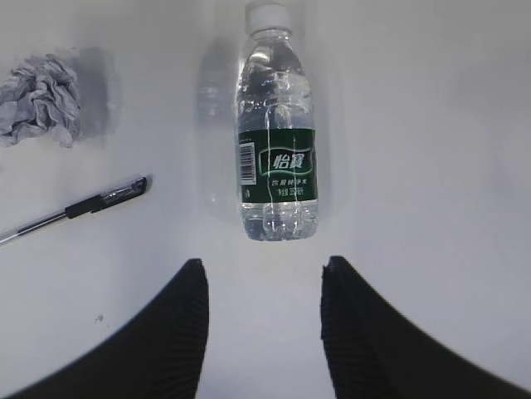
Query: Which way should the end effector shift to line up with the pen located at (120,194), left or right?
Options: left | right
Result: left
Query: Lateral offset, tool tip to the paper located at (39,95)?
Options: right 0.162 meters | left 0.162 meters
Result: left 0.162 meters
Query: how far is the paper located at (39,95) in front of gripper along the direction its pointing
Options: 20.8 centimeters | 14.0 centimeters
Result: 20.8 centimeters
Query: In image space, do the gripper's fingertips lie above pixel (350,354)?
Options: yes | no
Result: yes
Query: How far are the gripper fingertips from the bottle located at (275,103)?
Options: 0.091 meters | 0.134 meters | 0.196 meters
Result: 0.196 meters
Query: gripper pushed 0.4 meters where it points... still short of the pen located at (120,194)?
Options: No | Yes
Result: No
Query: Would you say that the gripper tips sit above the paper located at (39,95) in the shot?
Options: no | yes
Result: no
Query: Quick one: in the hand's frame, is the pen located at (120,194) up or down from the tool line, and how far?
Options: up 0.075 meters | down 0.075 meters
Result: down 0.075 meters
